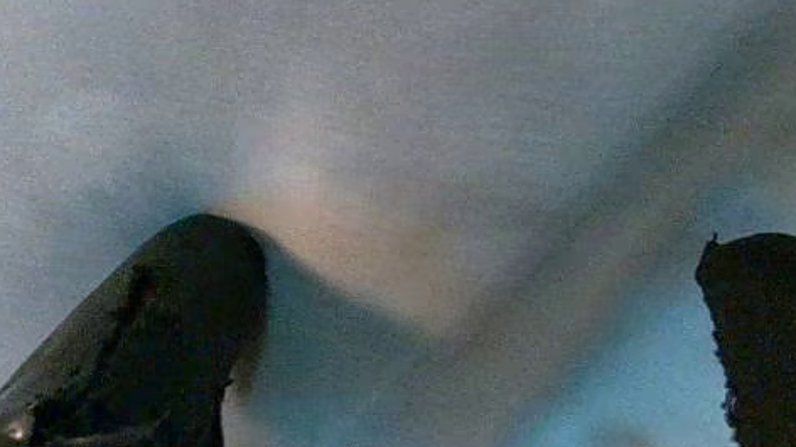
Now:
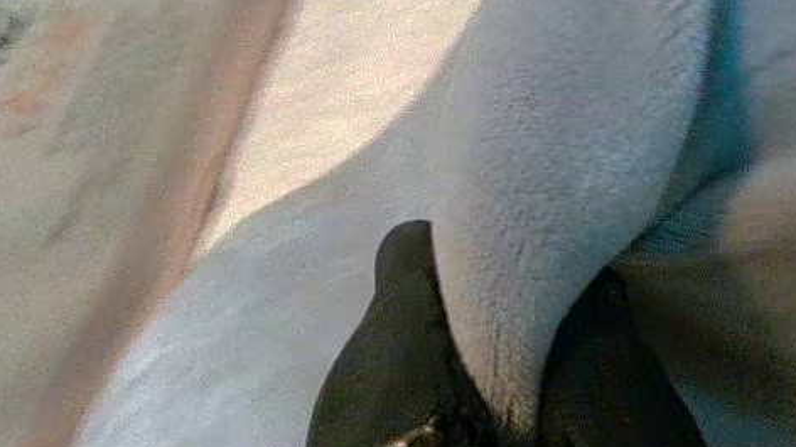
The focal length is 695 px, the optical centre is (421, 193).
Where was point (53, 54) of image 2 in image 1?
out of view
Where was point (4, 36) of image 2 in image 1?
out of view
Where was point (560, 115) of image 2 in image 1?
out of view
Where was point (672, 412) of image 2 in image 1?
on the gripper
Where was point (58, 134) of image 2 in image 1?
out of view
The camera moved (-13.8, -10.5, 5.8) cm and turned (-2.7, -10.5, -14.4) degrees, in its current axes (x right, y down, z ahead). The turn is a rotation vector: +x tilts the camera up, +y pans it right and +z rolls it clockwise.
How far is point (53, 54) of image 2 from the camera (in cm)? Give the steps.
Match in image 1: out of view, so can't triangulate
Depth by eye ≈ 72.1 cm
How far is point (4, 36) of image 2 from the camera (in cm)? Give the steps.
Match in image 1: out of view, so can't triangulate
Depth by eye ≈ 70.0 cm
